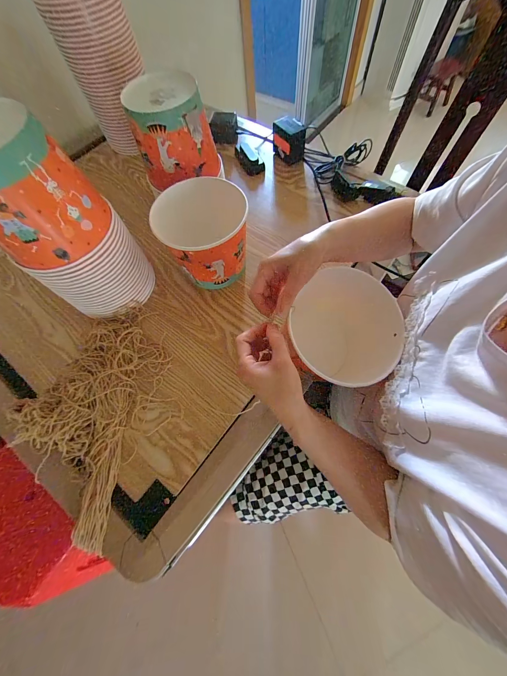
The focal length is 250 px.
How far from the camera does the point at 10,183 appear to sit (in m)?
0.281

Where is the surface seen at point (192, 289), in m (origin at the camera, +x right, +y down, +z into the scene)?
(-0.124, -0.100, 0.514)

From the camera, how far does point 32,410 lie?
1.326ft

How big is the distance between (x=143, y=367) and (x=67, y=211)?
0.814 ft

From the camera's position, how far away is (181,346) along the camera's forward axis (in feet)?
1.530

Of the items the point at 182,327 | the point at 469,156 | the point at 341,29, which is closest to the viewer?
the point at 182,327

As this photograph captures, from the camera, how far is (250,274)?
1.699ft

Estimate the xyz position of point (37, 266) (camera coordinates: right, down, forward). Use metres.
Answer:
(-0.302, -0.100, 0.359)

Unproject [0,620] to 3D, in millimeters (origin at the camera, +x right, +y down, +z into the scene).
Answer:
(-537, 601, 554)

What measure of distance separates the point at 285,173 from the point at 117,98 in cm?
52.7

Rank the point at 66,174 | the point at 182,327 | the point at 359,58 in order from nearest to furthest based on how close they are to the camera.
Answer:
the point at 66,174 < the point at 182,327 < the point at 359,58

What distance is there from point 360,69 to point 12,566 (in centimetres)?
311.0

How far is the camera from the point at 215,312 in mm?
494

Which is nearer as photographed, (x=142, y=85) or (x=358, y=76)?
(x=142, y=85)

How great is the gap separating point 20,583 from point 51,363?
43.3 centimetres

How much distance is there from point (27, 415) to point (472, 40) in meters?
1.375

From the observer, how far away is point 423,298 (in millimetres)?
322

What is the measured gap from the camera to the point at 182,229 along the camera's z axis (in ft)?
1.332

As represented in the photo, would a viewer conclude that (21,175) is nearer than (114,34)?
Yes

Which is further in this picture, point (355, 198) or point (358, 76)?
point (358, 76)

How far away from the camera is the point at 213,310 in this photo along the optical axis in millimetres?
496

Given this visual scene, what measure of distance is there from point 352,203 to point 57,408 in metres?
0.699

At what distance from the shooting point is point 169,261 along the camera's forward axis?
21.07 inches
